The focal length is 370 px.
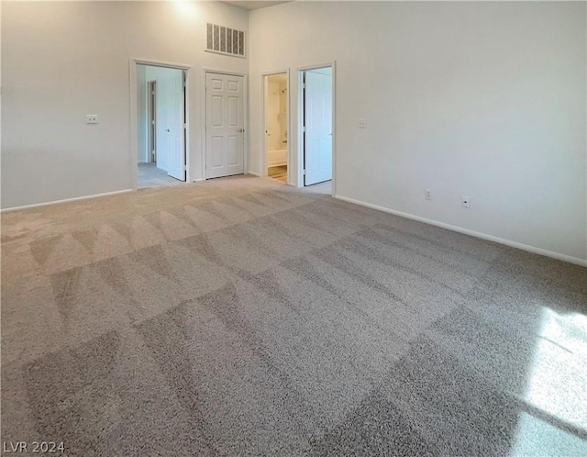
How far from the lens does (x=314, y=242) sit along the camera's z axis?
3842 mm

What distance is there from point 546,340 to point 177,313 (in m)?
2.32

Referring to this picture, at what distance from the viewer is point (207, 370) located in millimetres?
1879

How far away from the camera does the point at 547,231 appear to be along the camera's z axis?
12.3 feet

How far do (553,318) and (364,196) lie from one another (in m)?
3.32

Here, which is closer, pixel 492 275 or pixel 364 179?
pixel 492 275

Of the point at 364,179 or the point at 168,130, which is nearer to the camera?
the point at 364,179

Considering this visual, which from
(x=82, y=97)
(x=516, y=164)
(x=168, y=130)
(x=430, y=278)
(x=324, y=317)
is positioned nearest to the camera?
(x=324, y=317)

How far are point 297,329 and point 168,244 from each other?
1.95 m

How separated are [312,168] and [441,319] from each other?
4.97 meters

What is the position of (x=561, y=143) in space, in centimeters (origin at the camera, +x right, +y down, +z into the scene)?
(255, -81, 351)

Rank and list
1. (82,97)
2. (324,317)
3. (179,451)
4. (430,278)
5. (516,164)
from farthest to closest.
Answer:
1. (82,97)
2. (516,164)
3. (430,278)
4. (324,317)
5. (179,451)

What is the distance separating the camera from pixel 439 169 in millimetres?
4566

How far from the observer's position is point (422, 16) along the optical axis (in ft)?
14.6

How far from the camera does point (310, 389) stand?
1774 millimetres

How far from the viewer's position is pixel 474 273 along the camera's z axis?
323 centimetres

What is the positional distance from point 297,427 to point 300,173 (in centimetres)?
561

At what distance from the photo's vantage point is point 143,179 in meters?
7.37

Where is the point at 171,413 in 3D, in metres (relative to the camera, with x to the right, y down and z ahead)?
(-0.53, 0.80, 1.60)

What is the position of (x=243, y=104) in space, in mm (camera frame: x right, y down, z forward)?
(-1041, -2587, 7668)

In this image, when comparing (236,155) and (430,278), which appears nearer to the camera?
(430,278)

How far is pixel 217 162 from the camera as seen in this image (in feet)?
24.6

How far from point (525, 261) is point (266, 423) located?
316cm
